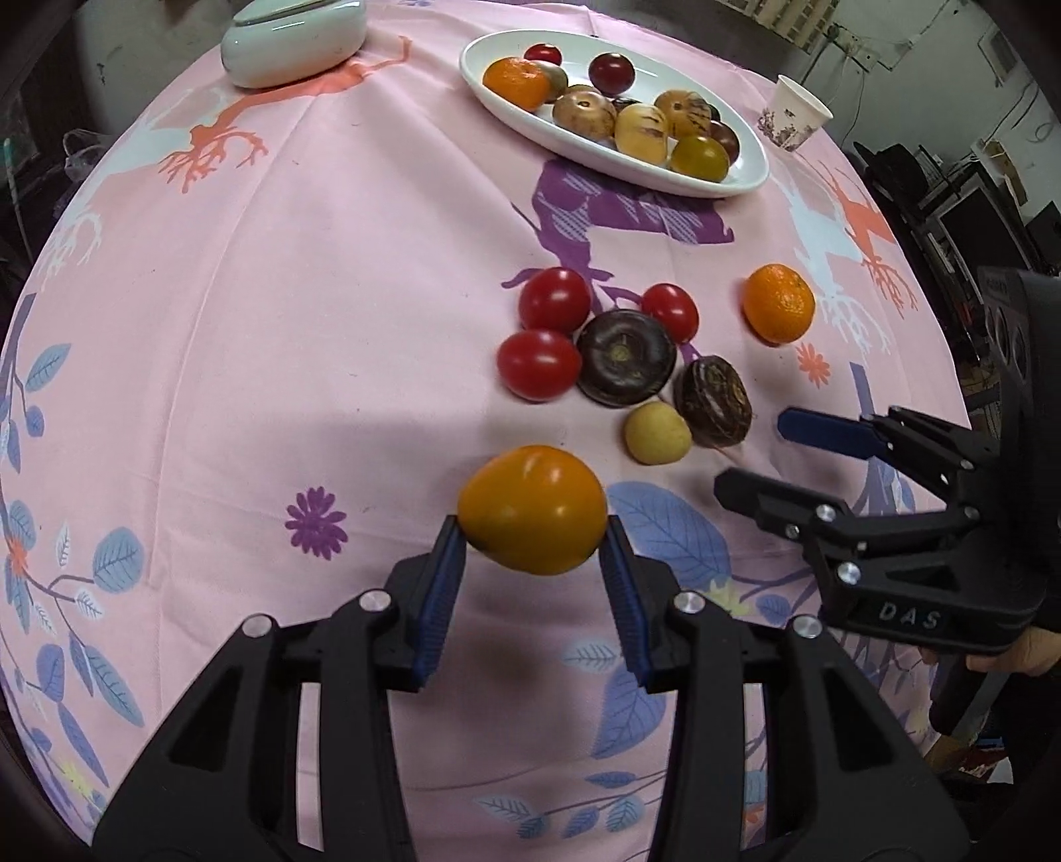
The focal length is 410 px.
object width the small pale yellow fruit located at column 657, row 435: 2.6 cm.
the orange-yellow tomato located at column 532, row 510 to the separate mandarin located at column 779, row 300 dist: 18.4 cm.
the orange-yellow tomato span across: 3.9 cm.
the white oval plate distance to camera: 24.2 cm.
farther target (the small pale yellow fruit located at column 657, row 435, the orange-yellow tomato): The small pale yellow fruit.
